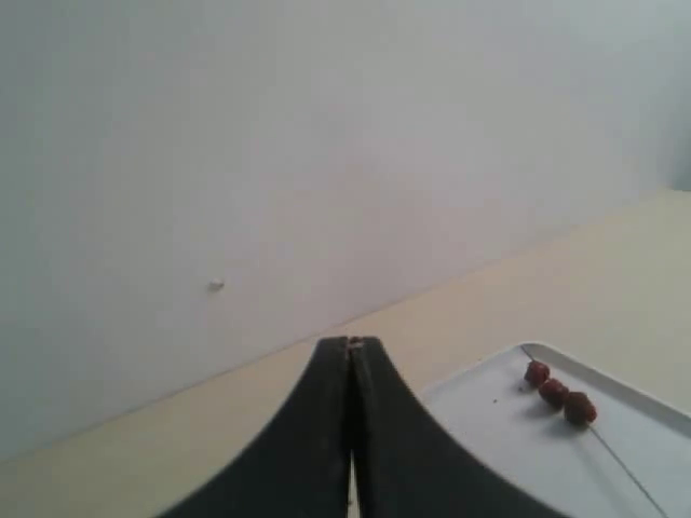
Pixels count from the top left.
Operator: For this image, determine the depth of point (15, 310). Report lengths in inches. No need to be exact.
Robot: 23 inches
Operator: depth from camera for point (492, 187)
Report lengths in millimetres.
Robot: 818 millimetres
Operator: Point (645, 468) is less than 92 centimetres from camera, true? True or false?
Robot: True
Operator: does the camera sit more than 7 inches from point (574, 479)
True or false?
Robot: True
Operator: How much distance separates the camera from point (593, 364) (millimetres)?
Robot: 587 millimetres
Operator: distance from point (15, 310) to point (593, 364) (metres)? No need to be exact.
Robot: 0.63 metres
